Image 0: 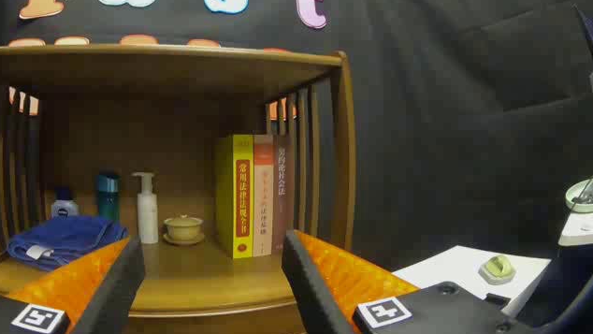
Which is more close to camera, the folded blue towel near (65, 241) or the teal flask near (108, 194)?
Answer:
folded blue towel
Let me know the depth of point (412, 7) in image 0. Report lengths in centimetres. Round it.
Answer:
151
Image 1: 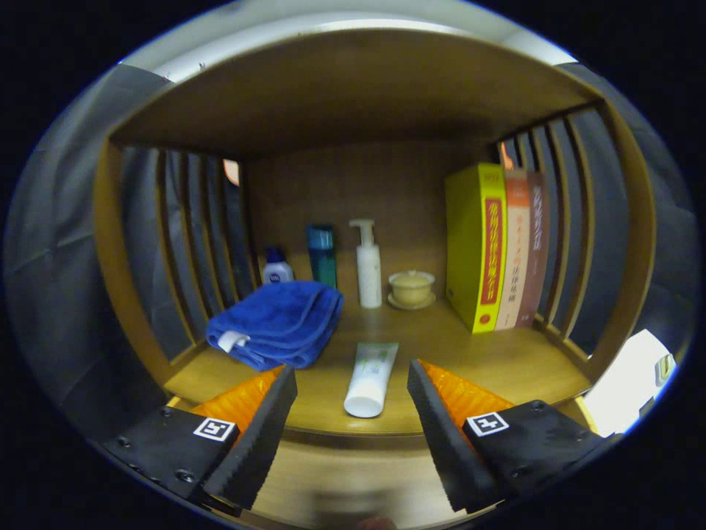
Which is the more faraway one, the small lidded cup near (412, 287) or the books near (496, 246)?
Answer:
small lidded cup
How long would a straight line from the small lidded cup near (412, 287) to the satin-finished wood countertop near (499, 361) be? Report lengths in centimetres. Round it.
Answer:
21
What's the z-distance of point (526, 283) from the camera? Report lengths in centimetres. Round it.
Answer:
29
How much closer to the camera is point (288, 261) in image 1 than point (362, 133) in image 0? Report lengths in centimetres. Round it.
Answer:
105
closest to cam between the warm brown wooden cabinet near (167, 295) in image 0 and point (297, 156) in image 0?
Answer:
warm brown wooden cabinet near (167, 295) in image 0
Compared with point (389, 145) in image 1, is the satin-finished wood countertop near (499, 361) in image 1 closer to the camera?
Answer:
Yes
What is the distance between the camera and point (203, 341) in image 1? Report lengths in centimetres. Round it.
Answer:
32
